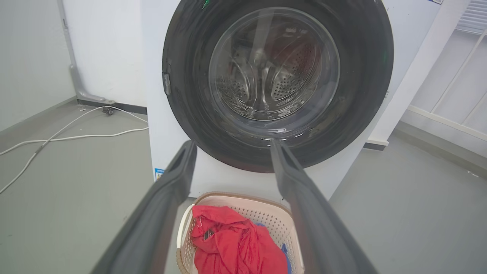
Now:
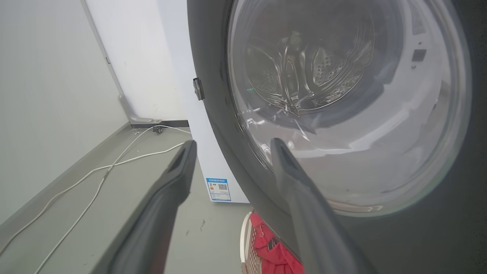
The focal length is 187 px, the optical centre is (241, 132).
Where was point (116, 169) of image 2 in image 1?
[52, 145]
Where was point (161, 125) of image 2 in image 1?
[113, 107]
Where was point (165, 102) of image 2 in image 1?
[122, 84]
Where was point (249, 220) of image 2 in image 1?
[190, 211]
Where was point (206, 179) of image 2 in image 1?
[154, 169]
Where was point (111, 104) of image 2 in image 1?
[59, 73]
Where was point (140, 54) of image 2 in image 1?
[105, 27]
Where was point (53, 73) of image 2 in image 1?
[0, 25]
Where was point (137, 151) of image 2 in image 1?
[80, 129]
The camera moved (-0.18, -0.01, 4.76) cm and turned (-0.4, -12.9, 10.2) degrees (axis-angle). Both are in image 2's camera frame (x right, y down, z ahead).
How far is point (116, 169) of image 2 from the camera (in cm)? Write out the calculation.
In image 1: (52, 145)
Lens distortion: too large to triangulate
Depth ≈ 92.2 cm
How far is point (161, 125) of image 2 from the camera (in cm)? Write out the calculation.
In image 1: (113, 107)
Lens distortion: small
Corrected for the turn = (113, 107) rotated by (0.4, 12.9, -10.2) degrees = (165, 126)
Disparity in x = 165 − 161 = 4 px, too small to triangulate
Depth ≈ 120.7 cm
